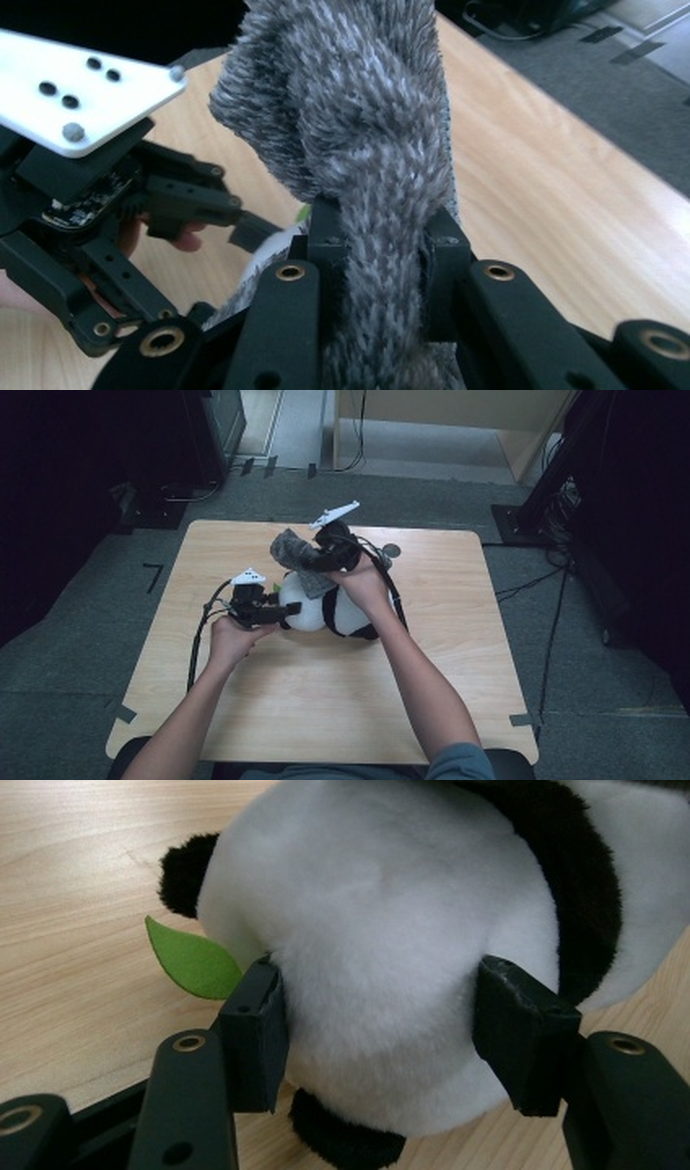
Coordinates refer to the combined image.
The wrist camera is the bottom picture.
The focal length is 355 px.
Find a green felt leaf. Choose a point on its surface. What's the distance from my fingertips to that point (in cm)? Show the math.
Where the fingertips would meet: at (376, 981), depth ≈ 11.2 cm
Green felt leaf: at (194, 959), depth ≈ 11.9 cm
Forward = object depth - fingertip depth = 11.9 - 11.2 = 0.7 cm
Right of the fingertips ≈ -6.1 cm
Down from the fingertips ≈ -0.7 cm
Distance = √(forward² + right² + down²) = √(0.7² + (-6.1)² + (-0.7)²) = 6.2 cm
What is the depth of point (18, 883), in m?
0.168
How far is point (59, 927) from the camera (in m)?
0.162
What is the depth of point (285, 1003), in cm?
9.3
